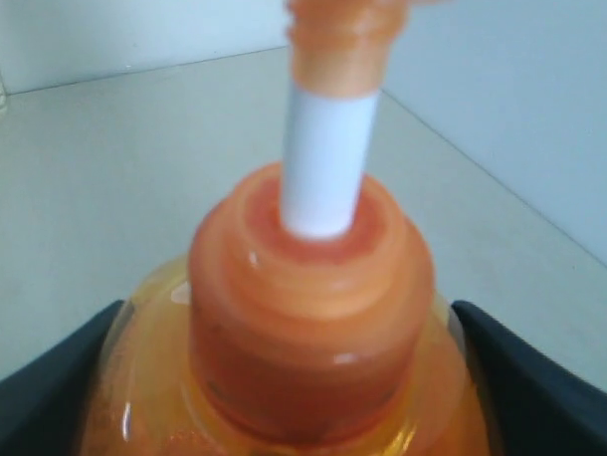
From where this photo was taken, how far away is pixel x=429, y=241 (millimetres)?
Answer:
About 420 millimetres.
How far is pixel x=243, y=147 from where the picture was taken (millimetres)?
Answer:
I'd say 498 millimetres.
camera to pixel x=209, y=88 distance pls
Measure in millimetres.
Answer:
Its depth is about 579 millimetres.
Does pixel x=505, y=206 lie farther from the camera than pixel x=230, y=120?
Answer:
No
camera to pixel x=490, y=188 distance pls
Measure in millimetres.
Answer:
479 millimetres from the camera.
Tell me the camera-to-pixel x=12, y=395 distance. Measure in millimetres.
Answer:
Its depth is about 77 millimetres.
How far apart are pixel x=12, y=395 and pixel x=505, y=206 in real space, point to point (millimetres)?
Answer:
451 millimetres or so.
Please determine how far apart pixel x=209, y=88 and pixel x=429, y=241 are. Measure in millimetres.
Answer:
About 324 millimetres apart.
